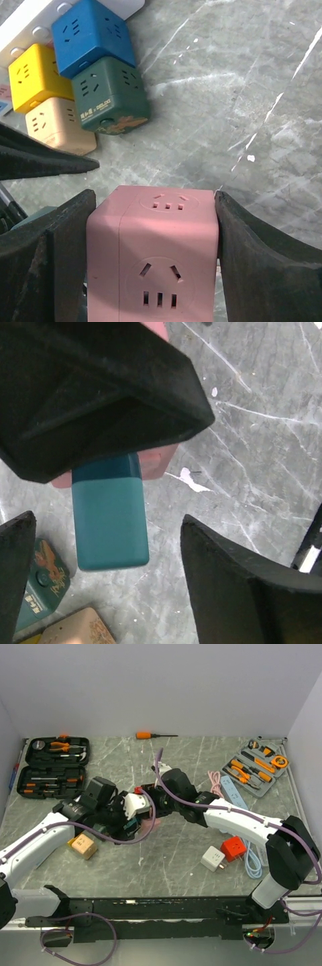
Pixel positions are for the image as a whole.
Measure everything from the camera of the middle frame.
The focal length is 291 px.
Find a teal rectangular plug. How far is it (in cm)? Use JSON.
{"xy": [111, 537], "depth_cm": 10.5}
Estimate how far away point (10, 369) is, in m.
0.062
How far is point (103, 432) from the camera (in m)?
0.087
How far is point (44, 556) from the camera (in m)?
0.261
